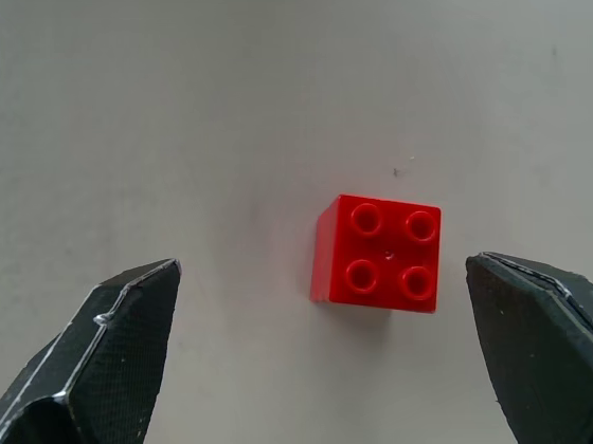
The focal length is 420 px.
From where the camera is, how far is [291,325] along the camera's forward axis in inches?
5.36

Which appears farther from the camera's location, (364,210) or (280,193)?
(280,193)

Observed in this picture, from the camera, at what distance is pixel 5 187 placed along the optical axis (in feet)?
0.421

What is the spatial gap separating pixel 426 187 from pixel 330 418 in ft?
0.279

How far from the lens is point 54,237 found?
0.419 ft

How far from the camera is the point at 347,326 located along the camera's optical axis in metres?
0.138

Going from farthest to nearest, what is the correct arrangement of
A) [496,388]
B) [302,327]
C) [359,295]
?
[302,327] → [359,295] → [496,388]

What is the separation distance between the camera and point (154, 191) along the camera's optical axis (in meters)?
0.136

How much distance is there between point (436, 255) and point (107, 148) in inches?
4.28

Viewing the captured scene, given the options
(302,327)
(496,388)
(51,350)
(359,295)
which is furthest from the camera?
(302,327)

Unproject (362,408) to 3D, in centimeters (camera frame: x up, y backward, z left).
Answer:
(-5.9, -13.1, -2.1)

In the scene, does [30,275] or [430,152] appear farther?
[430,152]

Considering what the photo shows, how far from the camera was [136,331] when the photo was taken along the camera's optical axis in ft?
0.240

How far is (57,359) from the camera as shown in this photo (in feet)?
0.197

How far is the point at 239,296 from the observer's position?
135 mm

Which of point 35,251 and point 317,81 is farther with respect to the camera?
point 317,81

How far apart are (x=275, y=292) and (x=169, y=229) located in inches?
1.58

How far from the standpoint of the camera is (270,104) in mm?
148

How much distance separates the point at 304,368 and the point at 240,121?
8.6 centimetres

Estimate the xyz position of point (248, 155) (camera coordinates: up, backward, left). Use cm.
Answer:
(2.3, -14.3, 1.7)

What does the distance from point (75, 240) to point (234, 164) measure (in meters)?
0.056

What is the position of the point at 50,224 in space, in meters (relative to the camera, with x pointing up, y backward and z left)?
(-0.001, -0.128, 0.077)

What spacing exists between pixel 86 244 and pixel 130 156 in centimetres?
3.2
